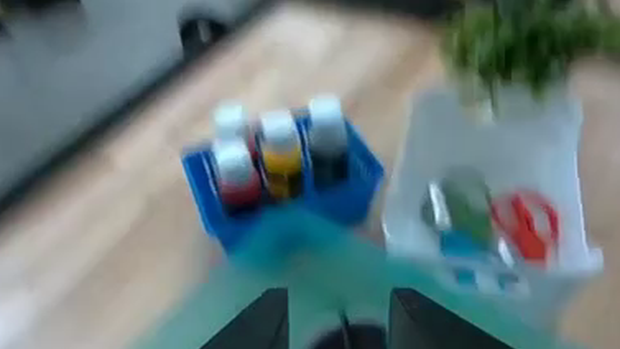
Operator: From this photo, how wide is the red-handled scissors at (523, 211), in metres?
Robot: approximately 0.064m
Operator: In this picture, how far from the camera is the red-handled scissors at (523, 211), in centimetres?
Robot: approximately 44.7cm
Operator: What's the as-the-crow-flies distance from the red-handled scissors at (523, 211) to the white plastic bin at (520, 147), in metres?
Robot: approximately 0.061m
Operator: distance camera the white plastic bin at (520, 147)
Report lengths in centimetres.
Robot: approximately 46.9cm
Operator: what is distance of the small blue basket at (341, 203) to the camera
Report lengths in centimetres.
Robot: approximately 43.7cm
